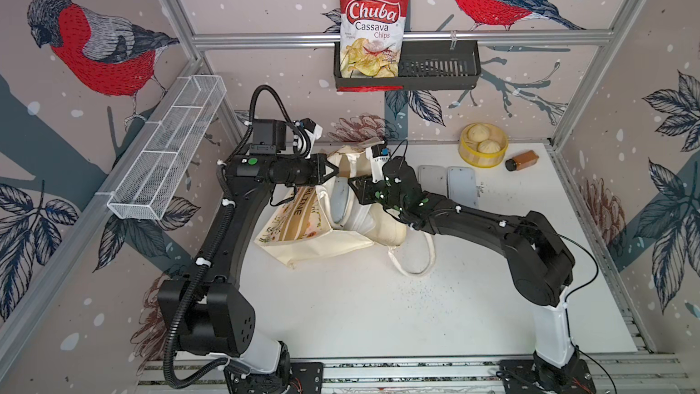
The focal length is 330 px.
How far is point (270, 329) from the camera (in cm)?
83.9
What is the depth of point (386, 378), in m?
0.759
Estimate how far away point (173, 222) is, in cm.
88.8
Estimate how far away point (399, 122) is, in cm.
122.0
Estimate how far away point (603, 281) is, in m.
0.898
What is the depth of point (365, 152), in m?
0.816
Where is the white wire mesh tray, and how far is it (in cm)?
(145, 192), 70.7 cm
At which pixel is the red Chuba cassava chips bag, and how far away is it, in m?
(374, 16), 0.844 m
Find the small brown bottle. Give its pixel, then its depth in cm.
(529, 159), 114.0 cm
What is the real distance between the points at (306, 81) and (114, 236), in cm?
65.9
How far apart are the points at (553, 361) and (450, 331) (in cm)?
25.5
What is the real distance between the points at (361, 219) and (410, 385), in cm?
40.7
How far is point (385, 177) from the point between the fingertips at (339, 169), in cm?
14.5
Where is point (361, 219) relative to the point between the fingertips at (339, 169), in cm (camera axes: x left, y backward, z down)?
-4.5, -11.6, 13.6
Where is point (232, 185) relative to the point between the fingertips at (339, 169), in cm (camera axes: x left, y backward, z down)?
13.9, 26.2, 2.7
